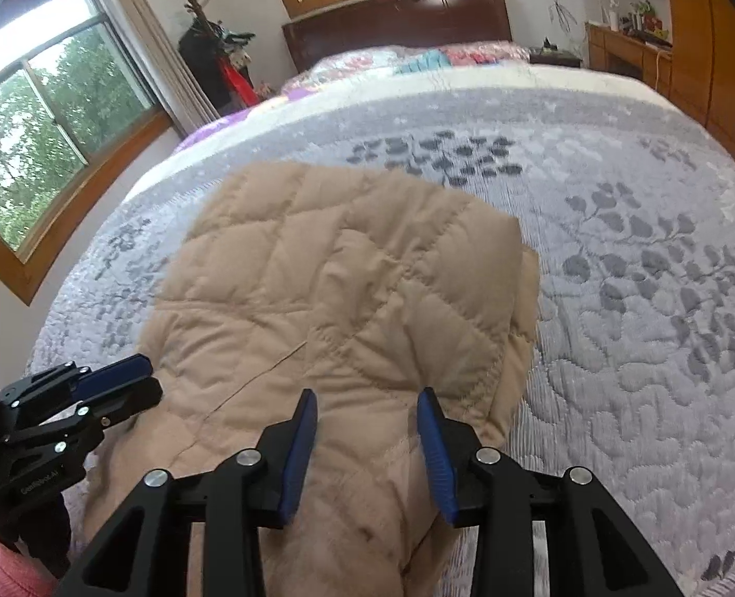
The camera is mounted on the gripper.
(1) Quick one: the jacket at x=345, y=284 or pixel x=141, y=171, which is farther out from the camera? Answer in a sentence.
Solution: Checking pixel x=141, y=171 against the jacket at x=345, y=284, the farther from the camera turns out to be pixel x=141, y=171.
(2) how far away is pixel x=313, y=113 from the camera in this shot
Answer in a sentence.
Solution: From where the picture was taken, pixel x=313, y=113 is about 0.528 m away.
(3) Say which is nearer to the lens: pixel x=488, y=125 or pixel x=549, y=375. Answer in a sentence.
Solution: Between pixel x=549, y=375 and pixel x=488, y=125, the nearer to the camera turns out to be pixel x=549, y=375.
(4) I want to know how far pixel x=335, y=97 is from the camera. Answer in a sentence.
Solution: The estimated depth of pixel x=335, y=97 from the camera is 0.558 m.
(5) Does pixel x=489, y=412 lie beyond 0.06 m of the camera?
Solution: yes
(6) I'm wondering how far pixel x=335, y=97 is from the jacket at x=345, y=284. Tell me briefly.
Solution: Straight-line distance, the jacket at x=345, y=284 to pixel x=335, y=97: 0.588 m.
